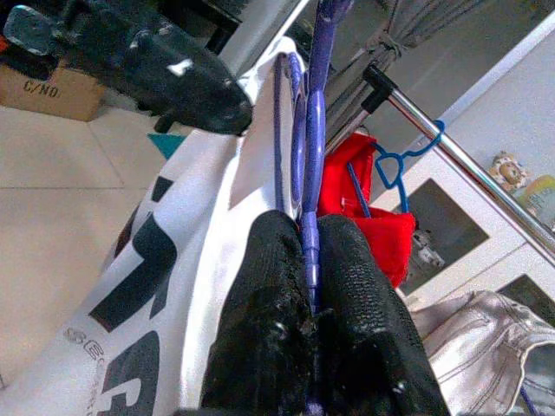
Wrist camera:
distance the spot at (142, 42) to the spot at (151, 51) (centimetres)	0.4
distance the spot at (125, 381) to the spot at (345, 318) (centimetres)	17.9
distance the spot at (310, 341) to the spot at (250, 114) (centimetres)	11.6
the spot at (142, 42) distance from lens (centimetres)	12.4
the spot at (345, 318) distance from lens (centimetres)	6.1
